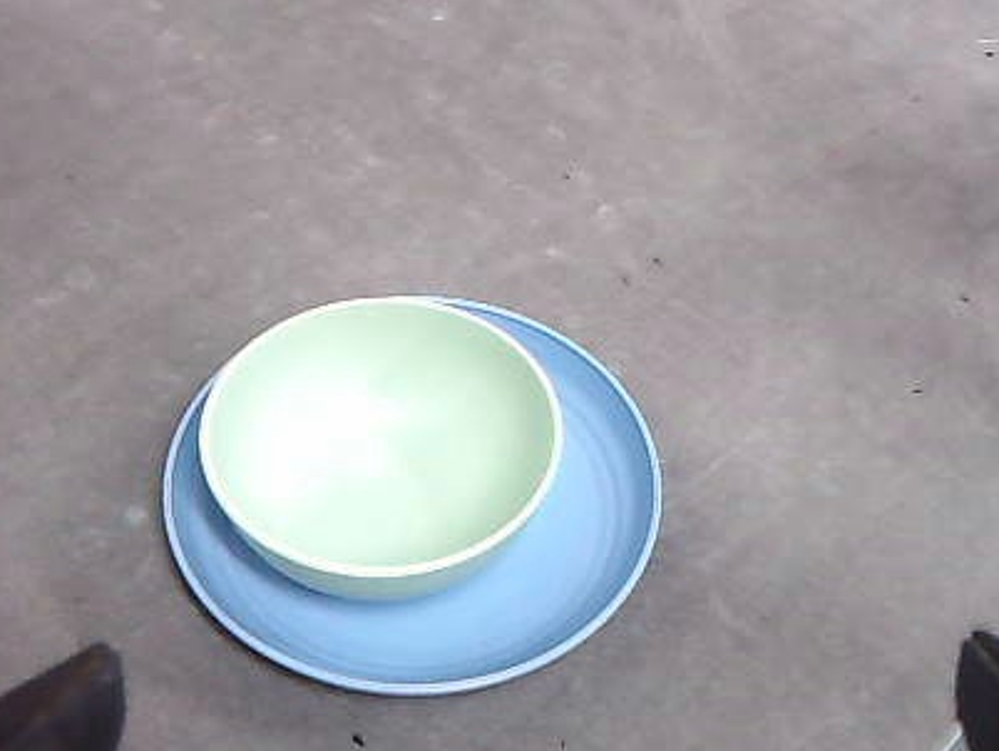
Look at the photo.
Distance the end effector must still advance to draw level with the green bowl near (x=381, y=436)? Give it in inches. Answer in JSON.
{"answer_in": 13.9}
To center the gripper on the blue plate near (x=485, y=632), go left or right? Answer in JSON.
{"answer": "left"}
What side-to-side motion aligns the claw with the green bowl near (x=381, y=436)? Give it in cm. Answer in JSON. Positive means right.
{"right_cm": -7.3}
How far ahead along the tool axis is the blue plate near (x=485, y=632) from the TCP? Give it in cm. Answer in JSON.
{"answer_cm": 27.5}
